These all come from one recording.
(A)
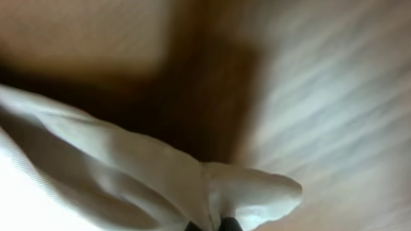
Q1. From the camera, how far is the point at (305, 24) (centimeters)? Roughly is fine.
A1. 10

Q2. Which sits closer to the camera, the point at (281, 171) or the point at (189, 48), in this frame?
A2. point at (189, 48)

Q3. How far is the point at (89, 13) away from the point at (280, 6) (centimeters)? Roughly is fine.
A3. 6

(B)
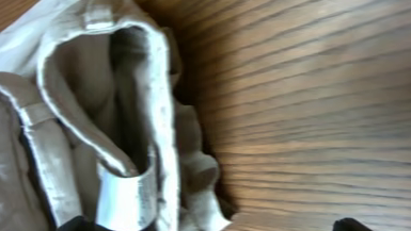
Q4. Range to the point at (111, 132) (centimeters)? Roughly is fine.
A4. 24

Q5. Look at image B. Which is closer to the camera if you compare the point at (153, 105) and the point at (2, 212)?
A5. point at (153, 105)

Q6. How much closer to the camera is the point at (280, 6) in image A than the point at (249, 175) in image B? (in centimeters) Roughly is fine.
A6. 15

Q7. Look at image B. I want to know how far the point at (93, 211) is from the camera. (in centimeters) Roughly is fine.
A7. 25

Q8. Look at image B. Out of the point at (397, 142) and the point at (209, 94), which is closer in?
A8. point at (397, 142)

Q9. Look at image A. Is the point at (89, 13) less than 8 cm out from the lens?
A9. no

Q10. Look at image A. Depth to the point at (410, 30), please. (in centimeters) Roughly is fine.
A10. 10

